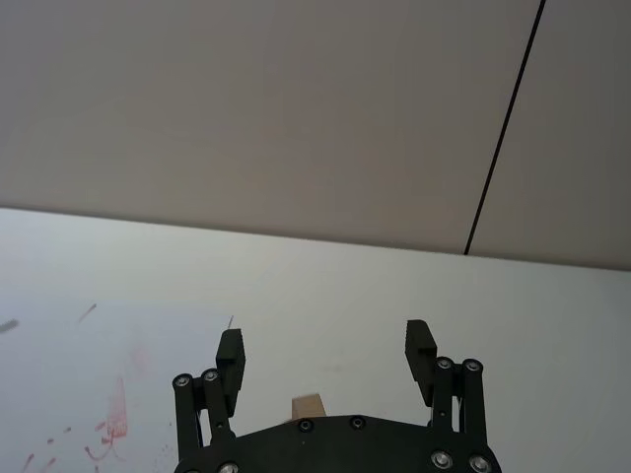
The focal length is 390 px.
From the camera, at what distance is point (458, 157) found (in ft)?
1.323

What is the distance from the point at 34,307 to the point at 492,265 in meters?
0.467

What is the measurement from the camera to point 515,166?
401 mm

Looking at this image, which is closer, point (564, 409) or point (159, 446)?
point (159, 446)

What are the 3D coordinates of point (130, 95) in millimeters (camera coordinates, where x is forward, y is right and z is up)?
(392, -191, 144)

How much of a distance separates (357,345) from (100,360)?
0.688 ft

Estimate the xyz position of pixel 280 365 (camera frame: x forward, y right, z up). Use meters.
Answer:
(0.317, -0.030, -0.105)

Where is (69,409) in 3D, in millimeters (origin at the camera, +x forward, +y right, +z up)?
(267, -173, -121)

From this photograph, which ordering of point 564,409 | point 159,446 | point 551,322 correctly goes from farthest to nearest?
point 551,322 → point 564,409 → point 159,446

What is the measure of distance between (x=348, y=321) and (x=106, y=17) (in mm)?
360

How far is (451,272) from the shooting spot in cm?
43.3

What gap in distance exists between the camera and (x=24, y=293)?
351 mm

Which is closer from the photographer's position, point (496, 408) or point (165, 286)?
point (496, 408)

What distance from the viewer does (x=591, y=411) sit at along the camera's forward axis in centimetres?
30.9

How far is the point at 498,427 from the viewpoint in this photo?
11.46 inches

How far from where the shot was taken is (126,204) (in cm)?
46.3

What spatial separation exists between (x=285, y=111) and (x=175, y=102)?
0.373 feet

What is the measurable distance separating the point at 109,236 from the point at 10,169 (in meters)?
0.152

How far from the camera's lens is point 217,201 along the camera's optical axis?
0.454 meters

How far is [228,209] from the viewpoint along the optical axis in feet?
1.507

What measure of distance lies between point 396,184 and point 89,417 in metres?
0.346

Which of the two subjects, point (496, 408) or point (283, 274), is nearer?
point (496, 408)

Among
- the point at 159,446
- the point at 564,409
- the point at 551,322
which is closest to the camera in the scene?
the point at 159,446
